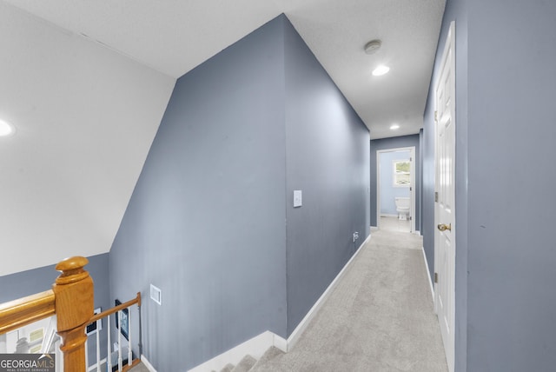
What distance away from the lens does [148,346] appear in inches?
111

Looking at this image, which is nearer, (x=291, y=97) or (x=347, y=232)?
(x=291, y=97)

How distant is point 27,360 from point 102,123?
212 centimetres

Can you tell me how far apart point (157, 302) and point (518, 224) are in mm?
3387

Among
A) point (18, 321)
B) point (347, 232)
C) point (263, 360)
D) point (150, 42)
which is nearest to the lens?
point (18, 321)

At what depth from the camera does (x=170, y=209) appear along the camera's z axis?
237 centimetres

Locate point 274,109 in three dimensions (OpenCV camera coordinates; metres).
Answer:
(-0.03, -0.57, 1.52)

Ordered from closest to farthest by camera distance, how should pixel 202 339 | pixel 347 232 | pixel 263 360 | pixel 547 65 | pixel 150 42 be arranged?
pixel 547 65, pixel 263 360, pixel 150 42, pixel 202 339, pixel 347 232

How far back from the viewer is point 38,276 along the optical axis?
2.96m

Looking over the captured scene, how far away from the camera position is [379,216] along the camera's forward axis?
18.0 ft

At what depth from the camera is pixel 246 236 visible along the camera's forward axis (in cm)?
166

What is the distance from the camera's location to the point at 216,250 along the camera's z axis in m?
1.87

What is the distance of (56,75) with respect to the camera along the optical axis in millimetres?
1677

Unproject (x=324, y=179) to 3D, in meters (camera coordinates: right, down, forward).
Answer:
(0.49, -0.07, 2.15)

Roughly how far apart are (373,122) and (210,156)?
3.46 m

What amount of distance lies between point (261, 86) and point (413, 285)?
2.74 meters

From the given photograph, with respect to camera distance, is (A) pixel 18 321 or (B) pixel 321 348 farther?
(B) pixel 321 348

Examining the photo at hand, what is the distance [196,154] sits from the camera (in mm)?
2047

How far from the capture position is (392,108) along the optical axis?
10.8ft

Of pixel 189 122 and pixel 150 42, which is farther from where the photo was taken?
pixel 189 122

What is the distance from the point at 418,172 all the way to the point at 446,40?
438cm

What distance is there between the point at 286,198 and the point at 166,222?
1.72 m

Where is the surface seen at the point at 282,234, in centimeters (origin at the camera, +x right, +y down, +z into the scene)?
(3, 35, 148)
